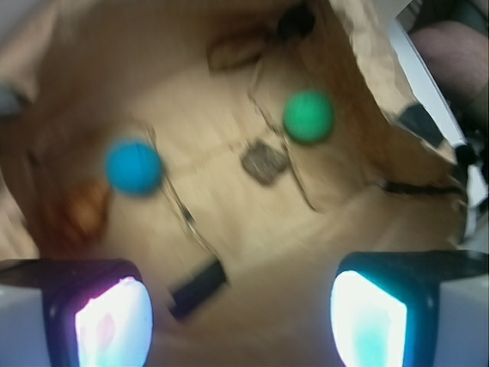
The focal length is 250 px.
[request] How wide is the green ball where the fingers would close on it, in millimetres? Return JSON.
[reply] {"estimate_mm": 42}
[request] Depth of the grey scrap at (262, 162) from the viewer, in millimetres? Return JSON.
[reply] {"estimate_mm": 201}
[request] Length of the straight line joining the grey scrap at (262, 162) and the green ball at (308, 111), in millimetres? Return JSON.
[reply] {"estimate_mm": 59}
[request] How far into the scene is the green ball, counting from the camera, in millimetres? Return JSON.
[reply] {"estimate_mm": 208}
